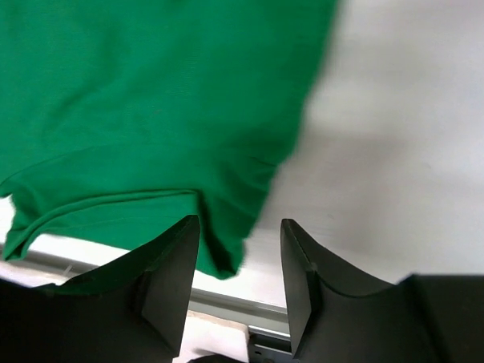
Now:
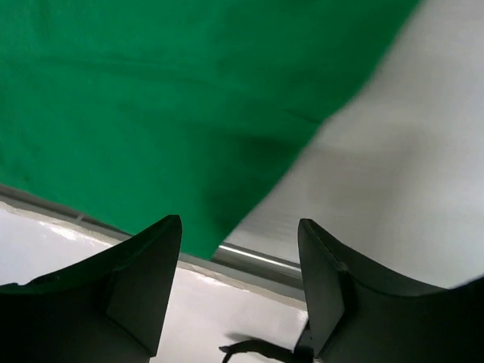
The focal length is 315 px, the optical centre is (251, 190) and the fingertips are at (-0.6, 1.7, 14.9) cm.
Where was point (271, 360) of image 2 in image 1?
out of view
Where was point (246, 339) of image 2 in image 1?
[210, 354]
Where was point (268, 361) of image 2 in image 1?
out of view
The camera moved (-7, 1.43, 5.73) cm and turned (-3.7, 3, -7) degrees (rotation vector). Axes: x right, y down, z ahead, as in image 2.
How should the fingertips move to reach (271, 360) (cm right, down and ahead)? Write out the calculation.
Match in image 1: out of view, so can't triangulate
Depth ≈ 25.4 cm
Right of the camera = (x - centre x) · depth / focal length = (271 - 251) · 25.4 / 315 = 1.6 cm
Down from the camera = (y - centre y) · depth / focal length = (360 - 190) · 25.4 / 315 = 13.7 cm
From the fingertips = (right, down, depth) - fingertips = (1.6, 13.7, 25.4) - (-0.6, 1.7, 14.9) = (2.2, 12.0, 10.5) cm
Would the fingertips close on that exact spot? no
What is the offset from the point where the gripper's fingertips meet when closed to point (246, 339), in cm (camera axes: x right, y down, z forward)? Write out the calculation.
Match in image 1: (210, 354)
Lens distortion: small
Without the rotation = (210, 354) rotated by (3.7, -3, 7) degrees = (176, 323)
Disparity in x = 176 - 246 = -70 px
Pixels from centre = 176 - 251 = -75 px
Depth = (focal length · move right - pixels from centre · move ahead) / disparity = (315 · (-7) - (-75) · 5.73) / (-70) = (-2205 - (-429.75)) / (-70) = -1775.25 / (-70) = 25.4 cm
Right of the camera = (x - centre x) · depth / focal length = (246 - 251) · 25.4 / 315 = -0.4 cm
Down from the camera = (y - centre y) · depth / focal length = (339 - 190) · 25.4 / 315 = 12.0 cm
From the fingertips = (right, down, depth) - fingertips = (-0.4, 12.0, 25.4) - (-0.6, 1.7, 14.9) = (0.2, 10.3, 10.5) cm
Would the fingertips close on that exact spot? no
